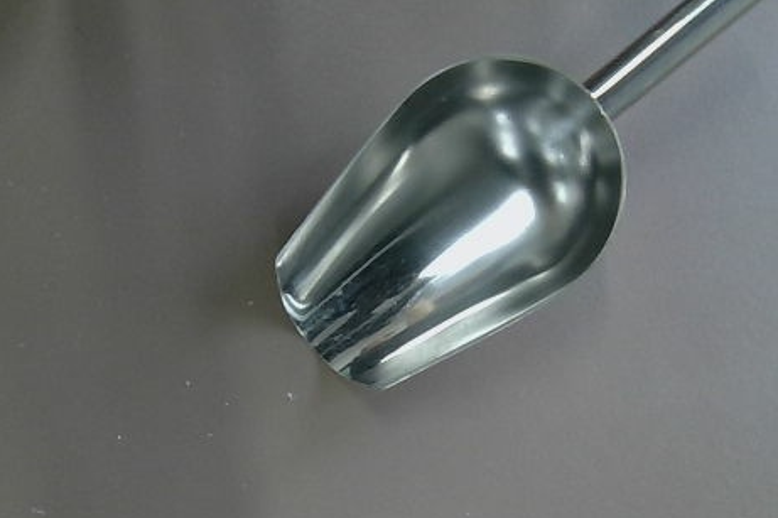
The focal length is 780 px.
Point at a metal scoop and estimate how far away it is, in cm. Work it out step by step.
Location: (478, 203)
Edges: (461, 66), (618, 209)
Size in the image = √((618 - 461)² + (209 - 66)²) = 212 px
True size ≈ 8.2 cm
Depth = focal length × true size / size in the image = 780 × 8.2 / 212 = 30.2 cm
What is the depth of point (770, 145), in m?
0.345
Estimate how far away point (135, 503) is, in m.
0.338
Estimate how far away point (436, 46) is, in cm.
33.8
